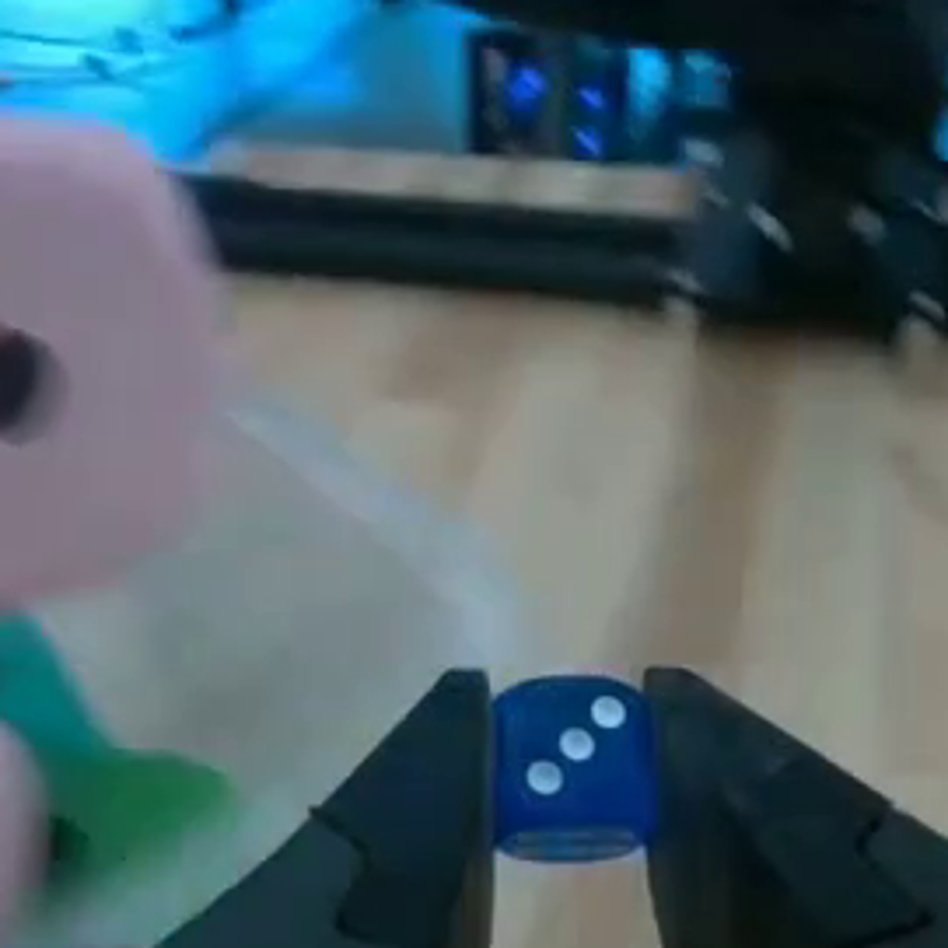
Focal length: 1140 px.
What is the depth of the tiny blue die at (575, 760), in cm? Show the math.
True span ~ 1.7 cm
Opposite edges: (575, 676), (575, 862)
Span in the image = 862 - 676 = 186 px
Distance = focal length * true span / span in the image = 1140 * 1.7 / 186 = 10.4 cm
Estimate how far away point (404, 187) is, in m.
0.69
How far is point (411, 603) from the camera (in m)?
0.17
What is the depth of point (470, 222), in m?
0.62
